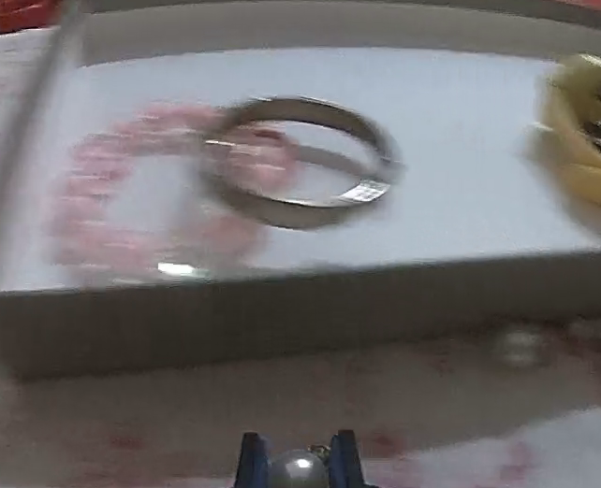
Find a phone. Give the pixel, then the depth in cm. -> I can't find the phone in this picture.
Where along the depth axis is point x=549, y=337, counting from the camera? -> ~15.8 centimetres
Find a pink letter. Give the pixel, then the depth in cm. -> This image doesn't seem to have a pink letter in it.
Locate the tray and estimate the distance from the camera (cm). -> x=394, y=317, 14.2 centimetres
